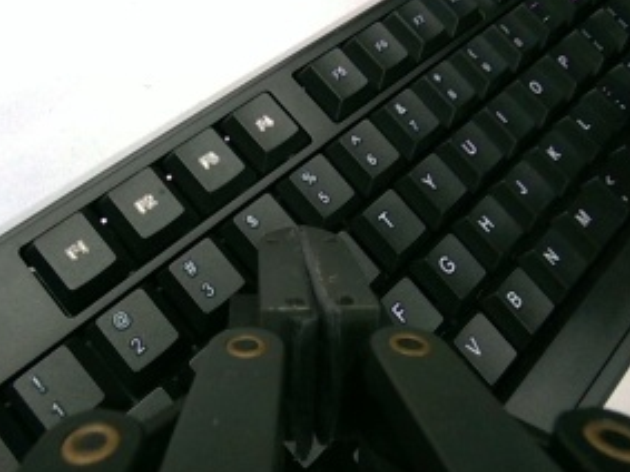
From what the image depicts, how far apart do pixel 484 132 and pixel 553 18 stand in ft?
0.203

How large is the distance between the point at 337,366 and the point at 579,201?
0.363 feet

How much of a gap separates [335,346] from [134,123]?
0.098 m

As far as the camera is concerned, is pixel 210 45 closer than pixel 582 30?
Yes

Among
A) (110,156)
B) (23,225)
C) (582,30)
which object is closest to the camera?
(23,225)

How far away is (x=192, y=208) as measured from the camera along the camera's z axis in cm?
11.6

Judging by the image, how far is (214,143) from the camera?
119mm

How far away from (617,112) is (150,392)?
16.9 cm

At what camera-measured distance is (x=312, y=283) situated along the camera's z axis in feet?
0.273

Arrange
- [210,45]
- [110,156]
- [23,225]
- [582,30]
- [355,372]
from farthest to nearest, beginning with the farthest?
[582,30] → [210,45] → [110,156] → [23,225] → [355,372]

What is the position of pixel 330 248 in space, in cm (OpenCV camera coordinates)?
(0.3, 0.2, 9.1)

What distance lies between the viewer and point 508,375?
0.131 metres

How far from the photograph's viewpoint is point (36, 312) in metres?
0.096

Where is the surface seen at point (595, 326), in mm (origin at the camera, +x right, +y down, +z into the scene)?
(75, 25, 141)

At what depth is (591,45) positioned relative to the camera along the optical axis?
178 mm

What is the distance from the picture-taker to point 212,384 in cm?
6.1

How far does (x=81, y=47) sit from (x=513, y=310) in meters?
0.146

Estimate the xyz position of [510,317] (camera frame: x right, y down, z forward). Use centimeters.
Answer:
(5.0, 2.1, 13.1)

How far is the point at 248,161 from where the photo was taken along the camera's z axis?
4.92 inches

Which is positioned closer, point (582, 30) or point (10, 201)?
point (10, 201)

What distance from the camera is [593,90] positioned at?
171mm

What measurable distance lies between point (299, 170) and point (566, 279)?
0.080 metres

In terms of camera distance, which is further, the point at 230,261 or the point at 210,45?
the point at 210,45
